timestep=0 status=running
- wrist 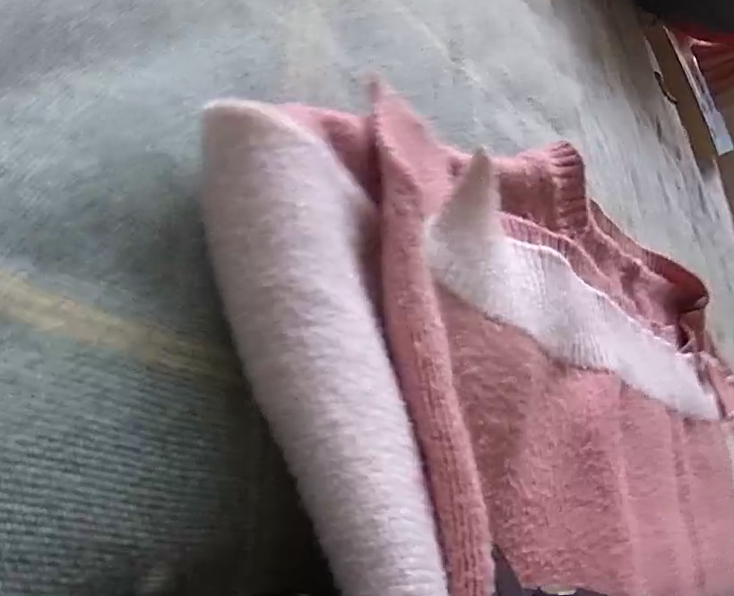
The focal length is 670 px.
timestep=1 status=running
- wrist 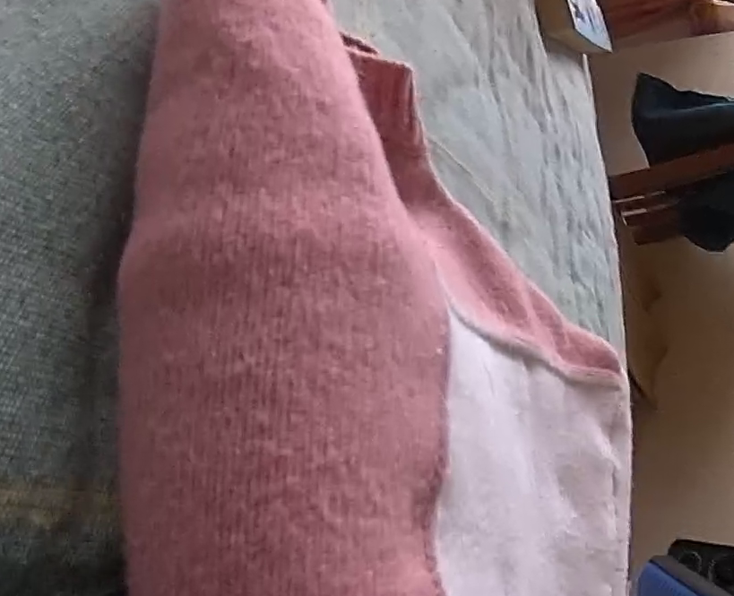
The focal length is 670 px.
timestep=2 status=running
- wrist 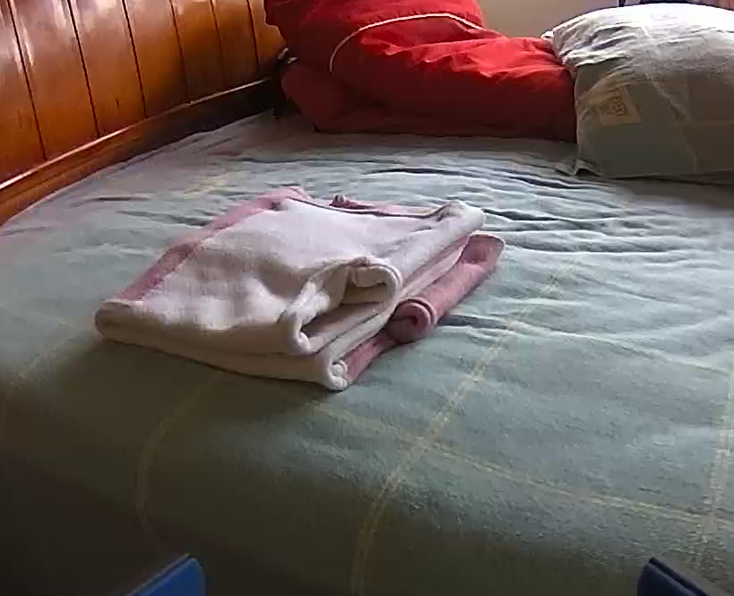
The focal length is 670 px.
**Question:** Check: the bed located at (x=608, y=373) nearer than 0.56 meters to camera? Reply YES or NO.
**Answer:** YES.

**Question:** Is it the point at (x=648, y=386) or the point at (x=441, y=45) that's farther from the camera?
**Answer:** I'd go with the point at (x=441, y=45).

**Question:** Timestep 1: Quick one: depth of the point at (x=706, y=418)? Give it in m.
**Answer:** Roughly 1.45 meters.

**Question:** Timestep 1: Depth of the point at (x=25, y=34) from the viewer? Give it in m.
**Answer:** Maybe 0.11 meters.

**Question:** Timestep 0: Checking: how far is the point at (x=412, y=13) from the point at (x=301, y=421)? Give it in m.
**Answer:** Roughly 0.18 meters.

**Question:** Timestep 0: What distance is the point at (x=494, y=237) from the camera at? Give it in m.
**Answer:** Its depth is about 0.16 meters.

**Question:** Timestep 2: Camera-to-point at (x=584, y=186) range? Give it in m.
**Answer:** Estimated at 0.78 meters.

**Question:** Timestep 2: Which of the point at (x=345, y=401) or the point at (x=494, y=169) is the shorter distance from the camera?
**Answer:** The point at (x=345, y=401), by the look of it.

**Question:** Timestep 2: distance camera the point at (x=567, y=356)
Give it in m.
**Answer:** 0.42 meters, roughly.

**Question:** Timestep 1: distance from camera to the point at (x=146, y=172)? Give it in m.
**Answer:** Roughly 0.11 meters.

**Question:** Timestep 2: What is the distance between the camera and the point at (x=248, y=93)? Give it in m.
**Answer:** 1.42 meters from the camera.

